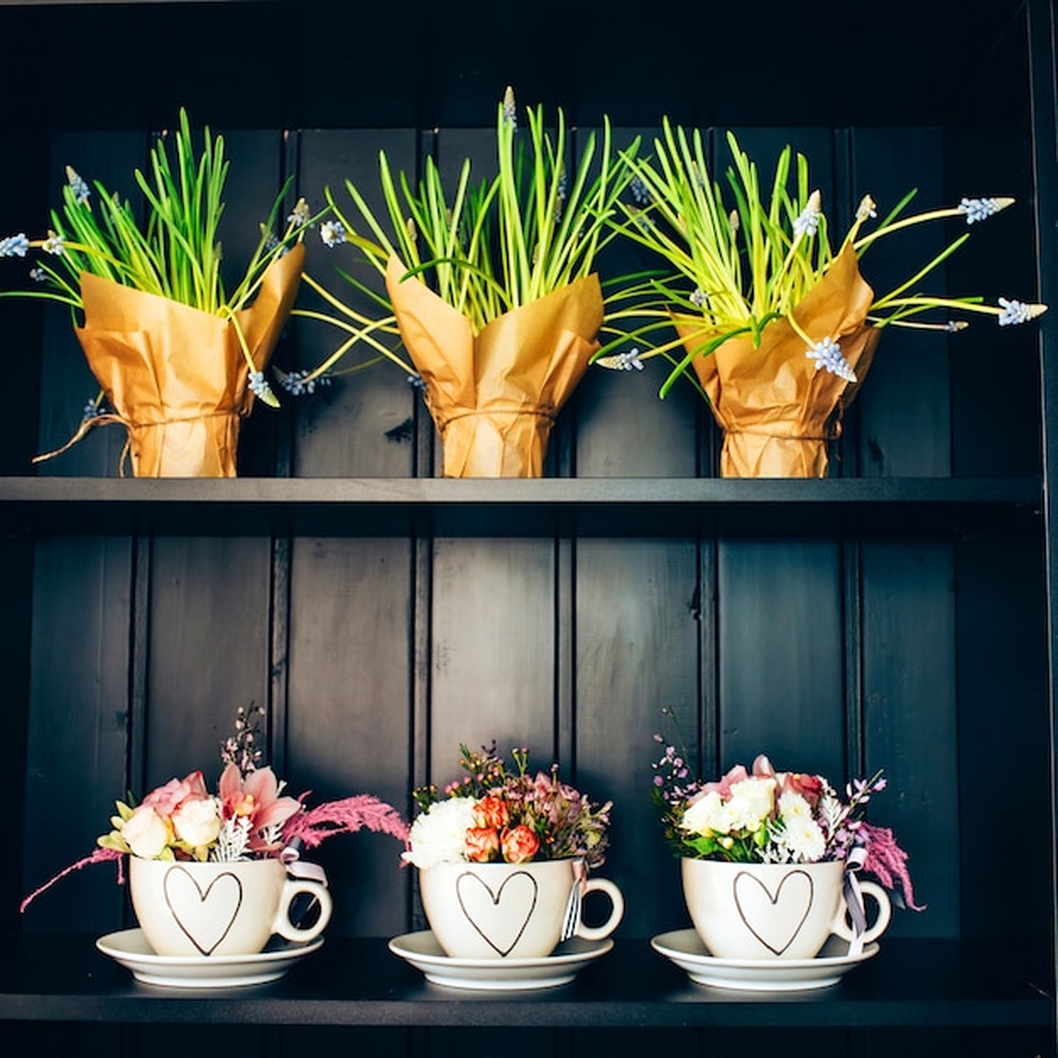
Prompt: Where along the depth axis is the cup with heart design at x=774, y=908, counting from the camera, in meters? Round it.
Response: 1.4 meters

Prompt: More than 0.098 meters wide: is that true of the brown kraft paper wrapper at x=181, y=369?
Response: yes

